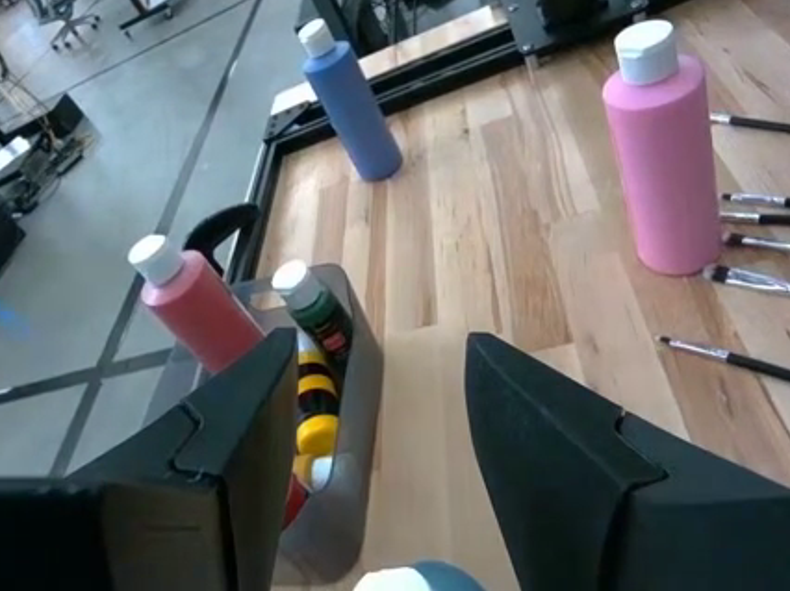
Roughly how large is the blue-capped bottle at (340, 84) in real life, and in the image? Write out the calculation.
Real size ≈ 16.8 cm
Edges: (309, 22), (386, 177)
Size in the image = √((386 - 309)² + (177 - 22)²) = 173 px
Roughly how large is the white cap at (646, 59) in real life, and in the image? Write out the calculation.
Real size ≈ 3.1 cm
Edges: (642, 23), (650, 84)
Size in the image = √((650 - 642)² + (84 - 23)²) = 62 px
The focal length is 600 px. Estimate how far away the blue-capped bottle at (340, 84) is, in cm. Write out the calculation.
Depth = focal length · real size / size in the image = 600 · 16.8 / 173 = 58.3 cm
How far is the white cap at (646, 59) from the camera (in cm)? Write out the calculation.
Depth = focal length · real size / size in the image = 600 · 3.1 / 62 = 30.0 cm
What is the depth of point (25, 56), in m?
5.649
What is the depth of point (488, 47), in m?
0.692
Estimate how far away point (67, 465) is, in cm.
187.7
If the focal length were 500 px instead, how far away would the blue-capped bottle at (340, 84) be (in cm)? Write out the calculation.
Depth = focal length · real size / size in the image = 500 · 16.8 / 173 = 48.6 cm
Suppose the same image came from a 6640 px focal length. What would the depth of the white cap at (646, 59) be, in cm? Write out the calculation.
Depth = focal length · real size / size in the image = 6640 · 3.1 / 62 = 332.0 cm
